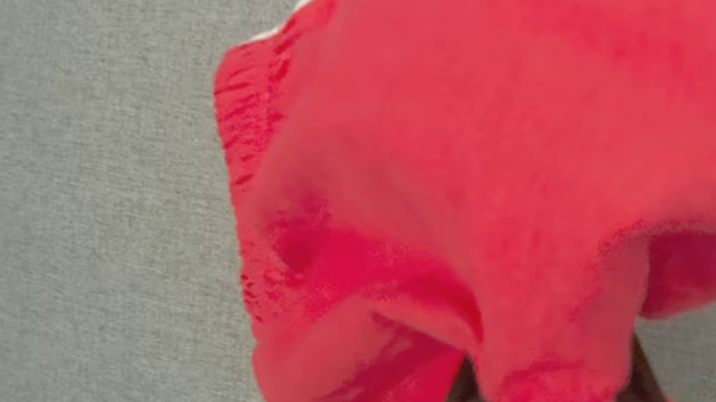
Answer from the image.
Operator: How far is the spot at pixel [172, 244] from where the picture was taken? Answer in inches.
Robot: Approx. 10.9in
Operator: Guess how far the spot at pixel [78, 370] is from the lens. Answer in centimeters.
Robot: Approx. 29.4cm
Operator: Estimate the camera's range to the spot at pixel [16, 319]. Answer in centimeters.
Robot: Approx. 30.9cm
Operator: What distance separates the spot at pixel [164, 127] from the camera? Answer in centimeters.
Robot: Approx. 28.4cm
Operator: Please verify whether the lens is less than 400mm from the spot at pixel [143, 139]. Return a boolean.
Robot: True
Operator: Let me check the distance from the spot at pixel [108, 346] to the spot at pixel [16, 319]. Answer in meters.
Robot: Approx. 0.047m
